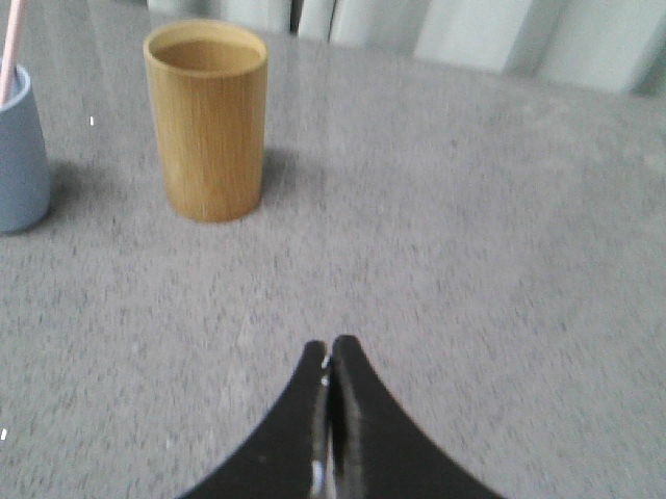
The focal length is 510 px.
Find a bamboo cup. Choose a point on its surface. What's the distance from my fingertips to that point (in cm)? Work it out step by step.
Where the fingertips would meet: pixel (342, 377), depth ≈ 11.7 cm
Bamboo cup: pixel (219, 187), depth ≈ 39.3 cm
Ahead = object depth − fingertip depth = 39.3 − 11.7 = 27.6 cm
Right of the fingertips ≈ -8.8 cm
Down from the fingertips ≈ -7.0 cm
Total distance = √(ahead² + right² + down²) = √(27.6² + (-8.8)² + (-7.0)²) = 29.8 cm
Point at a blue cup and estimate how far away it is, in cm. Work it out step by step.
Location: (24, 165)
Edges: (24, 70), (24, 228)
Size in pixels = 228 − 70 = 158 px
Actual size ≈ 11.2 cm
Depth = focal length × actual size ÷ size in pixels = 510 × 11.2 ÷ 158 = 36.2 cm
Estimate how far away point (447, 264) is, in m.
0.415
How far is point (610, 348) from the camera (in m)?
0.373
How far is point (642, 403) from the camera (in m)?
0.343
